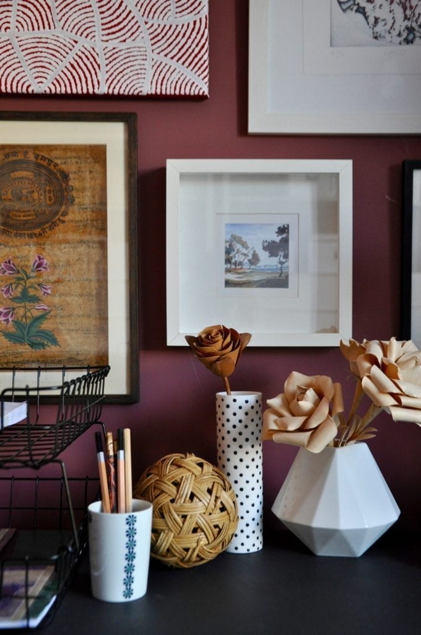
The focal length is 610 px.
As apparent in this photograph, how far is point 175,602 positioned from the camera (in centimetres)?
64

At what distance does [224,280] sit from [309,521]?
333 mm

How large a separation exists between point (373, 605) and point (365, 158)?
0.57 metres

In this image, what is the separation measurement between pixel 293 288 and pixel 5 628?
53 centimetres

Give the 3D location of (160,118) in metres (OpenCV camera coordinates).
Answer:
(-0.07, -0.28, 0.85)

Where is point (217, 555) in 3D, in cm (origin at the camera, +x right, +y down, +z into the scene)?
(1, 29, 75)

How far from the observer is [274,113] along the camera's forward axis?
2.76 feet

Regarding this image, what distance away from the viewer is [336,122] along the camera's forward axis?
842 millimetres

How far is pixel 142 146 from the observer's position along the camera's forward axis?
86 centimetres

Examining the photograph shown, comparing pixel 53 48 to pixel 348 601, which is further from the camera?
pixel 53 48

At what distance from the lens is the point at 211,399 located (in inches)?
33.8

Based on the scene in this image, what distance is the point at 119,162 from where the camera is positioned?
837 millimetres

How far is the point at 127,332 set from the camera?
842 mm

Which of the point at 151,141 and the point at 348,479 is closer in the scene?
the point at 348,479

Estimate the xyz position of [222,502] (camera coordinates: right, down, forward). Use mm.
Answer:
(14, 213, 706)

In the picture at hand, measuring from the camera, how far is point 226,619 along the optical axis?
599 millimetres

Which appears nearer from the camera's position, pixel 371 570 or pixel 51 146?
pixel 371 570

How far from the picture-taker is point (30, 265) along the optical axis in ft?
2.78

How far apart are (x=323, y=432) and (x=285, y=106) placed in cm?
45

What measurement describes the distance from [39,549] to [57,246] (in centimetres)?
39

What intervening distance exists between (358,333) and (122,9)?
550mm
